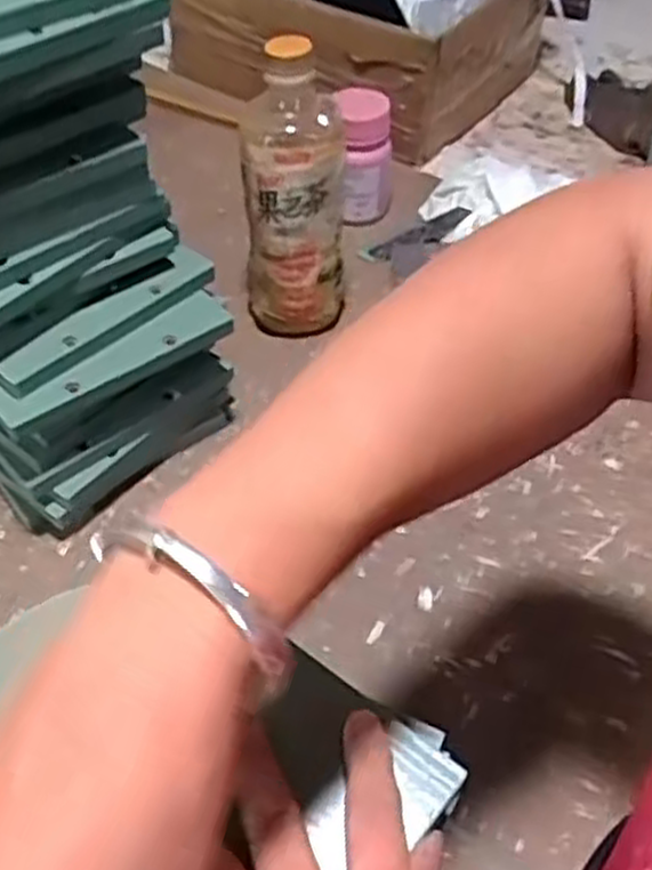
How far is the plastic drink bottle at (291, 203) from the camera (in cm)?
62.6
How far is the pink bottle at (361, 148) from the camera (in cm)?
76.6
